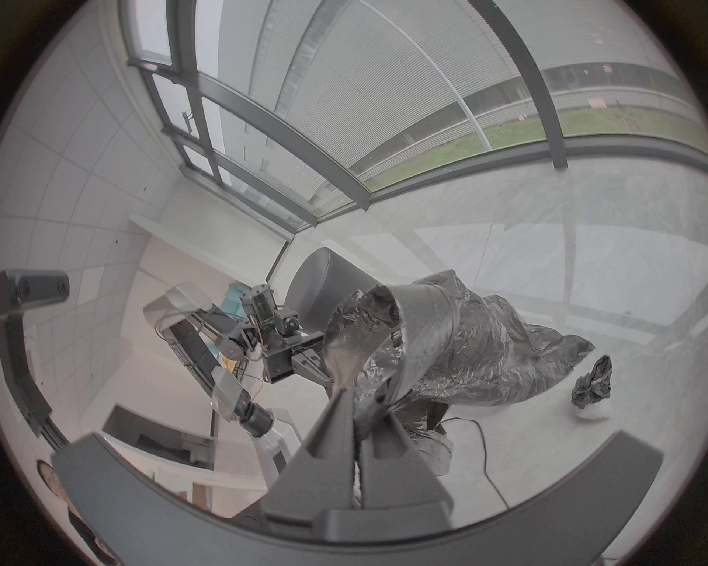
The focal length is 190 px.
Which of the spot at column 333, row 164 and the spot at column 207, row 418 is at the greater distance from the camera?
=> the spot at column 207, row 418
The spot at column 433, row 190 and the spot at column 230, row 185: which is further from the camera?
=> the spot at column 230, row 185
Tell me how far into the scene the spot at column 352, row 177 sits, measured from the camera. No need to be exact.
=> 1.5 m
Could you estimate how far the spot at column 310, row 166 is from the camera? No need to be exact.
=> 1.4 m
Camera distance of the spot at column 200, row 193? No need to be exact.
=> 2.9 m
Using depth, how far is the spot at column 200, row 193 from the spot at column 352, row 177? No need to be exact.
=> 3.3 m
